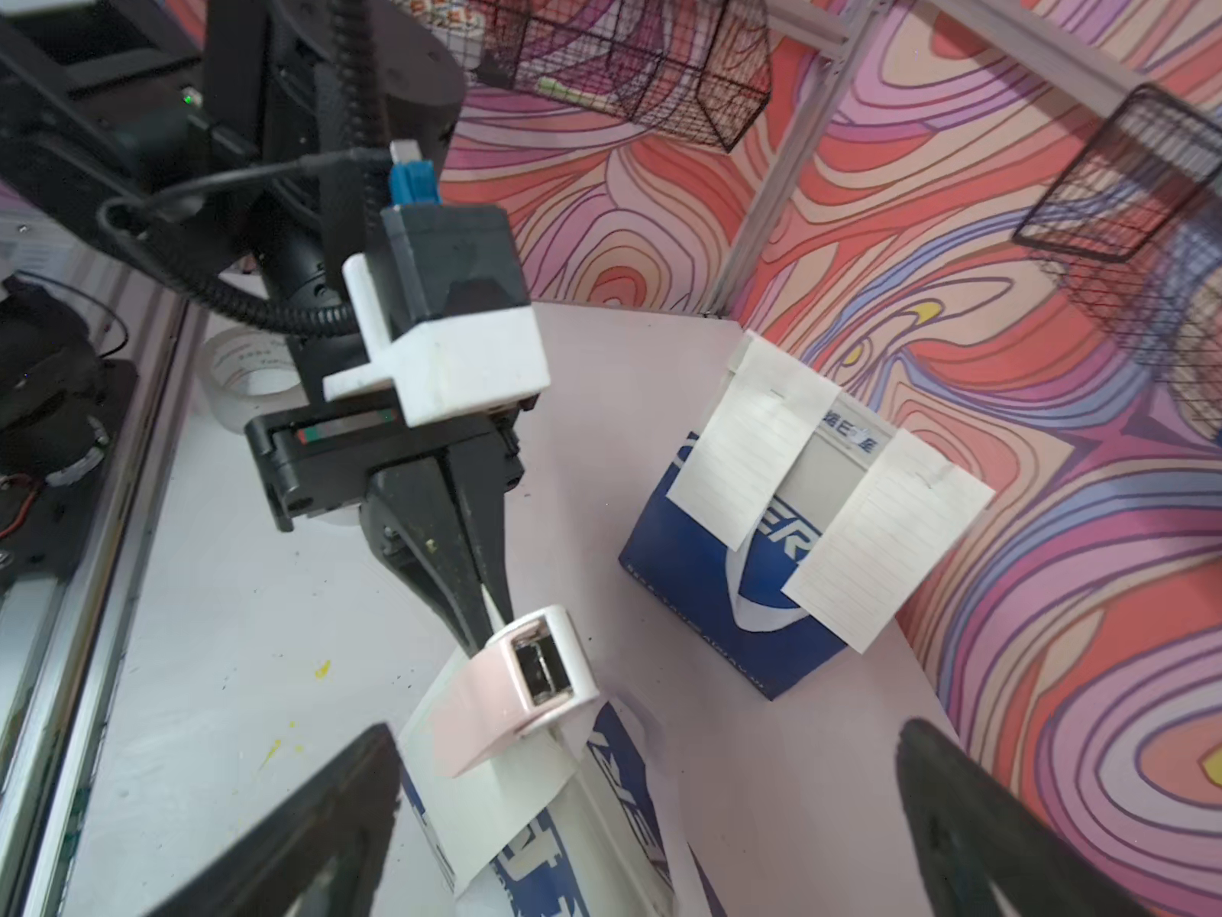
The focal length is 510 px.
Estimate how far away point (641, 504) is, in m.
0.589
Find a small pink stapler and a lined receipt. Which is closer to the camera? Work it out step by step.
Small pink stapler: pixel (522, 682), depth ~ 13.7 cm
Lined receipt: pixel (777, 399), depth ~ 38.4 cm
Depths: 13.7 < 38.4
Answer: small pink stapler
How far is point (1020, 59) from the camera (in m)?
0.466
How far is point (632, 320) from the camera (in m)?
0.787
